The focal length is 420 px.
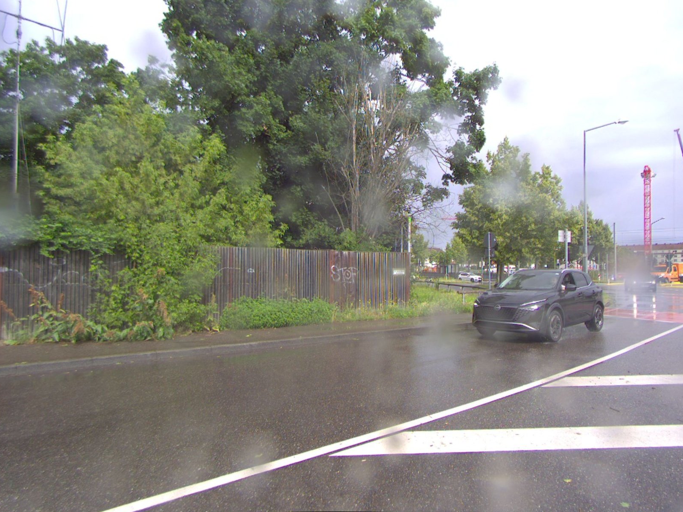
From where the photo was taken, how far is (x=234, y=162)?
1405cm

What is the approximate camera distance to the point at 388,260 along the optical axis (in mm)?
14208

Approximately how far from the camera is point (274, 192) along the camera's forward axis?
54.5 feet

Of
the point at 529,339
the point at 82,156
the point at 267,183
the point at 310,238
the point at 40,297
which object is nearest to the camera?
the point at 40,297

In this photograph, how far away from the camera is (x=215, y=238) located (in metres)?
13.2

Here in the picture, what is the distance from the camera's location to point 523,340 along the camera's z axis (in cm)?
957

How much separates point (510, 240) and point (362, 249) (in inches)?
854

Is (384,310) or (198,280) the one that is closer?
(198,280)

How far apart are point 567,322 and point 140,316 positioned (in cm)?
971

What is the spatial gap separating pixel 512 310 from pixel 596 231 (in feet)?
272

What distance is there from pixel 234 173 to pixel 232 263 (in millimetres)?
3045

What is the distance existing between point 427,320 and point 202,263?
6.26 m

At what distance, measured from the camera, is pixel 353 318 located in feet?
40.5

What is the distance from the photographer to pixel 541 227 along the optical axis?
30.6 metres

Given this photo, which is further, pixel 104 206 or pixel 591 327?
pixel 104 206

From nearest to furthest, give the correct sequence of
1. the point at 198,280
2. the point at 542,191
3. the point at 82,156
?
the point at 198,280 → the point at 82,156 → the point at 542,191

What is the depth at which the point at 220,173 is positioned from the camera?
12.8 meters

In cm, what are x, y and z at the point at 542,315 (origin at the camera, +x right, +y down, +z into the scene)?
(458, 131, 961)

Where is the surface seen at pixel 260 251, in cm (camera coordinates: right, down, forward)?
(-223, -13, 1160)

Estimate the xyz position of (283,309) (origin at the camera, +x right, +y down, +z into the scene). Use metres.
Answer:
(-1.54, 1.37, 11.09)

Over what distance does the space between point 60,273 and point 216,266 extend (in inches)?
131

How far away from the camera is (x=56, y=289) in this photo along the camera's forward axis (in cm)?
882

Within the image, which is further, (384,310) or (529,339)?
(384,310)
